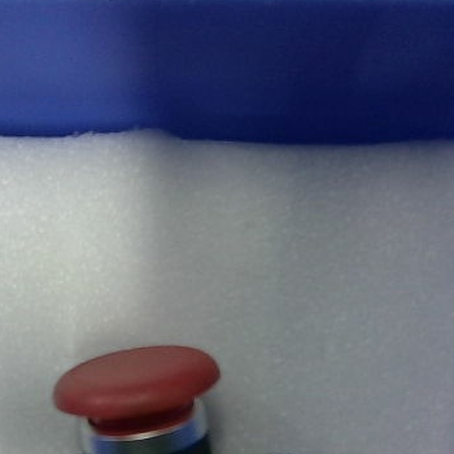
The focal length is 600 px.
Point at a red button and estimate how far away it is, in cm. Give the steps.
Location: (138, 389)
Edge pixels: (56, 404), (218, 377)
Size in the image = √((218 - 56)² + (404 - 377)²) = 164 px
Actual size ≈ 3.5 cm
Distance = focal length × actual size / size in the image = 600 × 3.5 / 164 = 12.8 cm
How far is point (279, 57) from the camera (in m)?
0.131
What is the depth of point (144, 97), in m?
0.144
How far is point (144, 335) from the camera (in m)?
0.157
